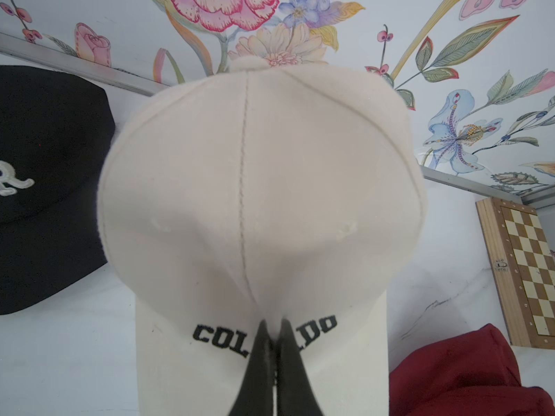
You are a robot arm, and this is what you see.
So how far away from us is the spot at (88, 392) in this picture?
A: 4.6 inches
B: 9.0 inches
B
Tell me which of the cream cap seen at (261, 180) and the spot at (343, 398) is more distant from the lens.
A: the cream cap seen at (261, 180)
B: the spot at (343, 398)
B
Say whether the spot at (107, 278) sits closer to the lens than the spot at (15, 142) does.
A: No
B: Yes
A
checking depth order, the spot at (338, 102) or the spot at (185, 29) nearer the camera?
A: the spot at (185, 29)
B: the spot at (338, 102)
B
Let me know the depth of the spot at (485, 86).
A: 13.4 inches
B: 24.4 inches
C: 44.5 inches
D: 81.0 inches
A
